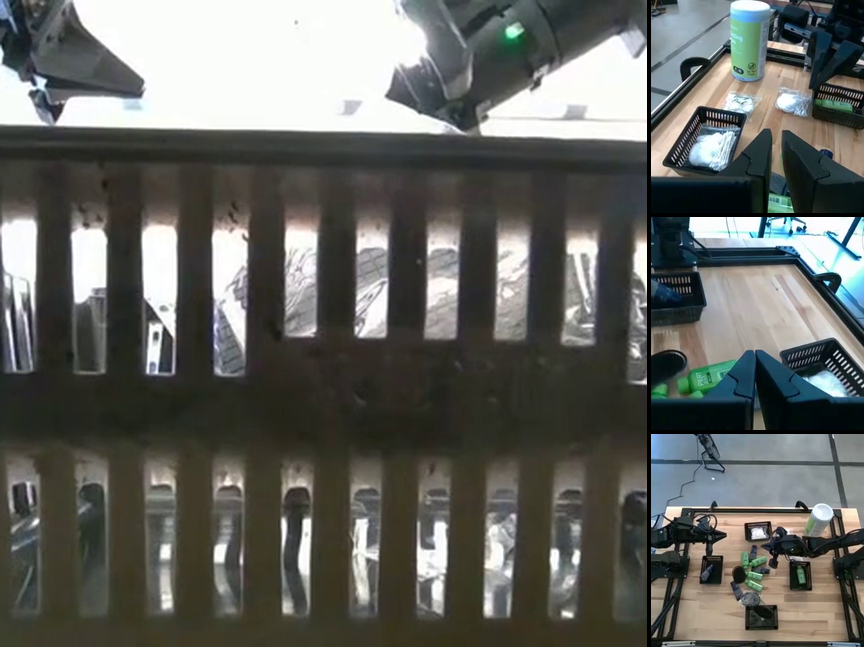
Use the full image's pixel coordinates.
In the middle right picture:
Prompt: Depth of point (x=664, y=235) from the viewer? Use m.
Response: 0.431 meters.

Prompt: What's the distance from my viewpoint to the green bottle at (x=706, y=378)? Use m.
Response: 0.273 meters.

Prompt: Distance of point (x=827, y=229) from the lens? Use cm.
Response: 330.7 centimeters.

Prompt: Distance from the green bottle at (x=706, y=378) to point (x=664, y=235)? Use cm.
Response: 35.9 centimeters.

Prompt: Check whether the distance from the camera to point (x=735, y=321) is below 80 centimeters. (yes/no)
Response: Yes.

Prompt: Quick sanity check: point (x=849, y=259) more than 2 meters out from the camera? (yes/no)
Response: Yes.

